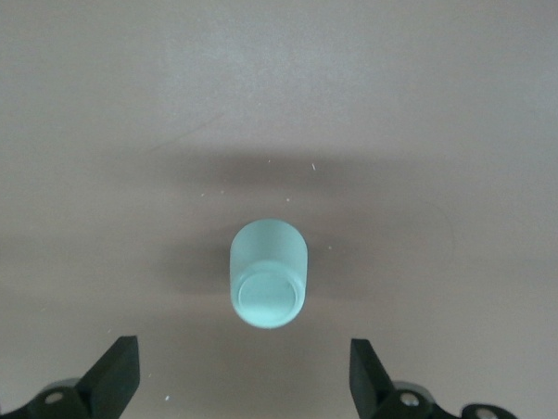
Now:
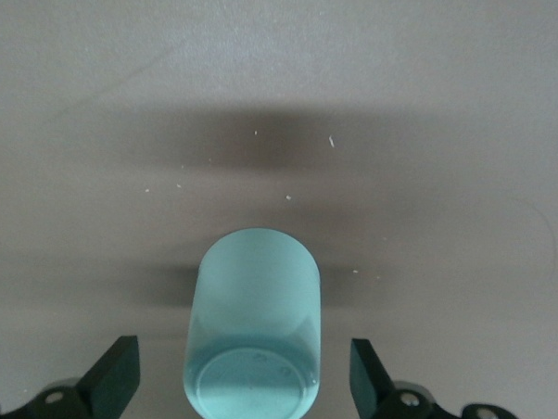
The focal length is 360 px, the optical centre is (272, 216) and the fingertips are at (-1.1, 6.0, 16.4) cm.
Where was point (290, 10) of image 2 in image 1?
[290, 94]
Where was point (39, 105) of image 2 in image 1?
[144, 143]
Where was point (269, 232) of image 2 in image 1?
[276, 221]
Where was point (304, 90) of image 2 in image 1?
[298, 137]
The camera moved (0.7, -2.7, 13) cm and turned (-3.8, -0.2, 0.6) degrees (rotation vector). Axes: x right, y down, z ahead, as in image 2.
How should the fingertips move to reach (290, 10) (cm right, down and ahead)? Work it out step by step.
Same point in image 1: (290, 94)
Lens distortion: small
Without the rotation = (290, 94) rotated by (3.8, 0.2, -0.6) degrees = (290, 67)
Shift in y = 67 − 10 = 57 px
Pixels from centre = 67 − 216 = -149 px
Depth = (focal length × move down − pixels from centre × move ahead) / shift = (360 × (-2.7) − (-149) × 13) / 57 = (-972 − (-1937)) / 57 = 965 / 57 = 16.9 cm
Right of the camera = (x − centre x) × depth / focal length = (290 − 272) × 16.9 / 360 = 0.8 cm
Down from the camera = (y − centre y) × depth / focal length = (10 − 216) × 16.9 / 360 = -9.7 cm
Offset = (right, down, depth) − fingertips = (0.8, -9.7, 16.9) − (-1.1, 6.0, 16.4) = (1.9, -15.7, 0.5) cm
Between the fingers? no
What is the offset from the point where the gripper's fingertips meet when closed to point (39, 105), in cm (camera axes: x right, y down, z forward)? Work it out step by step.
Same point in image 1: (144, 143)
Lens distortion: small
Without the rotation = (144, 143) rotated by (3.8, 0.2, -0.6) degrees = (143, 119)
Shift in x = 143 − 39 = 104 px
Pixels from centre = 143 − 272 = -129 px
Depth = (focal length × move right − pixels from centre × move ahead) / shift = (360 × 0.7 − (-129) × 13) / 104 = (252 − (-1677)) / 104 = 1929 / 104 = 18.5 cm
Right of the camera ≈ -12.1 cm
Down from the camera ≈ -5.8 cm
Offset = (right, down, depth) − fingertips = (-12.1, -5.8, 18.5) − (-1.1, 6.0, 16.4) = (-11.0, -11.8, 2.1) cm
Between the fingers? no
